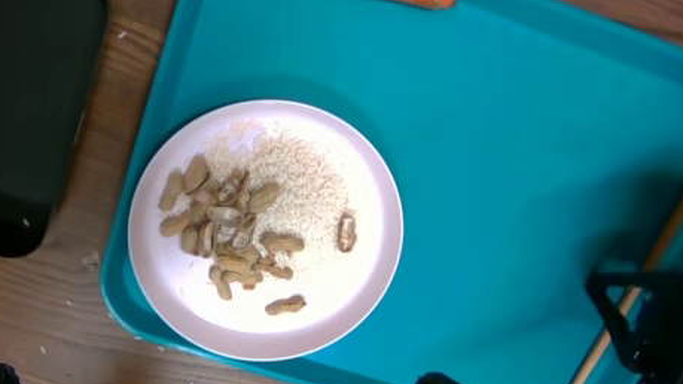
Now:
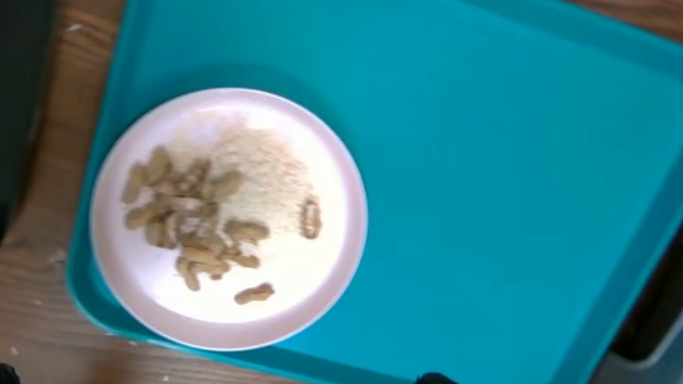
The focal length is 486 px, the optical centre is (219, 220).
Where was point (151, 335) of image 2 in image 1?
[179, 341]
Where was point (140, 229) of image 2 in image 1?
[175, 236]
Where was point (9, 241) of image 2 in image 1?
[46, 242]
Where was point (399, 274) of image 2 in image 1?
[431, 292]
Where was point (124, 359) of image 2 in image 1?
[150, 364]
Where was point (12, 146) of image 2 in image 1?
[54, 148]
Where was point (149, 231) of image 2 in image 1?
[184, 238]
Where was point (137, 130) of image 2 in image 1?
[178, 138]
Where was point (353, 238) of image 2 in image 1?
[387, 255]
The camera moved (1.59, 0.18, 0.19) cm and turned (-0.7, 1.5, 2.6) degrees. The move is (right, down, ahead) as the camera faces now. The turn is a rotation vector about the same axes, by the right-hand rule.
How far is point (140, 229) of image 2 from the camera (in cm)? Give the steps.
In image 1: (175, 236)
Lens distortion: small
Corrected for the turn = (175, 236) rotated by (0.7, -1.5, -2.6) degrees = (163, 232)
Parallax in x = 163 − 140 = 23 px
Pixels from centre = 163 − 219 = -56 px
Depth = (focal length × move right − pixels from centre × move ahead) / parallax = (486 × 1.59 − (-56) × 0.19) / 23 = (772.74 − (-10.64)) / 23 = 783.38 / 23 = 34.1 cm
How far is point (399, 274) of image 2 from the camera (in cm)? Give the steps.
In image 1: (431, 292)
Lens distortion: small
Corrected for the turn = (431, 292) rotated by (0.7, -1.5, -2.6) degrees = (419, 276)
Parallax in x = 419 − 399 = 20 px
Pixels from centre = 419 − 219 = 200 px
Depth = (focal length × move right − pixels from centre × move ahead) / parallax = (486 × 1.59 − 200 × 0.19) / 20 = (772.74 − 38) / 20 = 734.74 / 20 = 36.7 cm
